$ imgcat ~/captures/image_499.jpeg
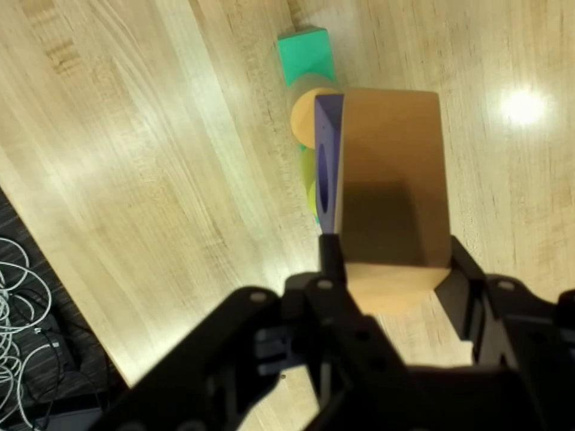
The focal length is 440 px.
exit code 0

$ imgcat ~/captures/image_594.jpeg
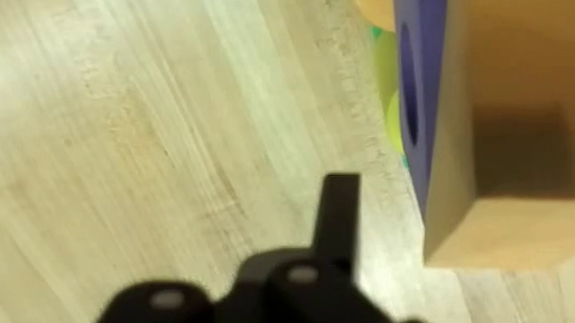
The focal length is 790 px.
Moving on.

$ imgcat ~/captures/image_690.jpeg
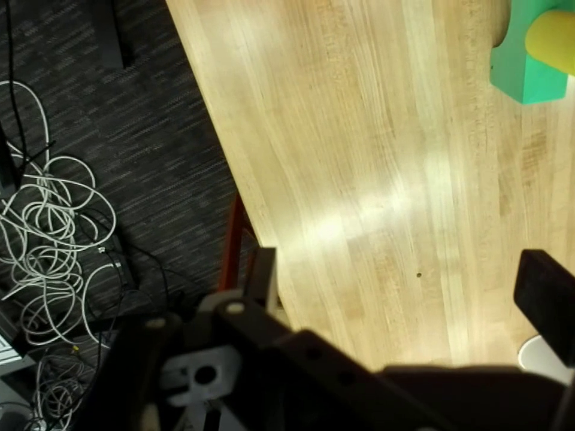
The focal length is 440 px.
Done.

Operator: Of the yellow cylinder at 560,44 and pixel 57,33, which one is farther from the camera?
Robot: pixel 57,33
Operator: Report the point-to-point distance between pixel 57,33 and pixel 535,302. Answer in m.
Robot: 1.565
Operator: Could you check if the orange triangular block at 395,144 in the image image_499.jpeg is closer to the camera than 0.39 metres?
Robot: yep
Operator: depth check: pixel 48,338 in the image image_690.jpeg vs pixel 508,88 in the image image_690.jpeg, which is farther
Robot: pixel 48,338 in the image image_690.jpeg
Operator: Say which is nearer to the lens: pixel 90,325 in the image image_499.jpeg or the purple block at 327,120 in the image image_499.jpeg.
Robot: purple block at 327,120 in the image image_499.jpeg
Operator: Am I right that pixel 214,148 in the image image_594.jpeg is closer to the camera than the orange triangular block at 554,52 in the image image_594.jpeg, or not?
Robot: nope
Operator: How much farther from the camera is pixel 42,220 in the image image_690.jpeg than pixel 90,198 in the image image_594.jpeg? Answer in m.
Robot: 1.202
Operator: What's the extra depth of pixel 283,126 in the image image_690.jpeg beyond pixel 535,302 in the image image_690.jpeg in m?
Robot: 0.316
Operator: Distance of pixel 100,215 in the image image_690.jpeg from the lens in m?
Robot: 1.657
